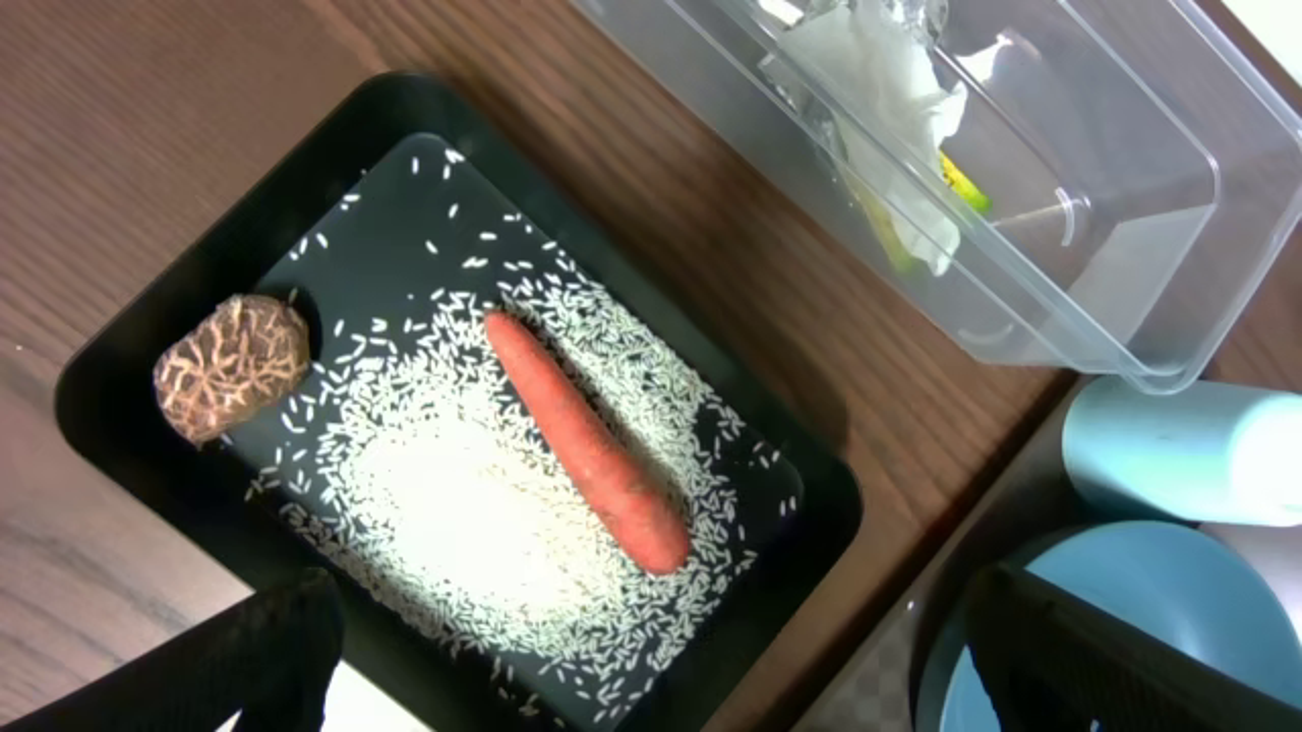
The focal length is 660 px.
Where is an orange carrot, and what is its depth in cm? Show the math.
Position in the image: (621, 491)
Edge pixels: (489, 315), (678, 567)
Apparent size = √((678 − 489)² + (567 − 315)²) = 315 px
True size ≈ 13.5 cm
Depth = focal length × true size ÷ apparent size = 660 × 13.5 ÷ 315 = 28.3 cm
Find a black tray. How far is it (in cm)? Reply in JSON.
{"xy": [188, 484], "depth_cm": 26.2}
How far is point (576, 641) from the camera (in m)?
0.299
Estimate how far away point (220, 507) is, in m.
0.265
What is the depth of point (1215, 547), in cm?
31.1
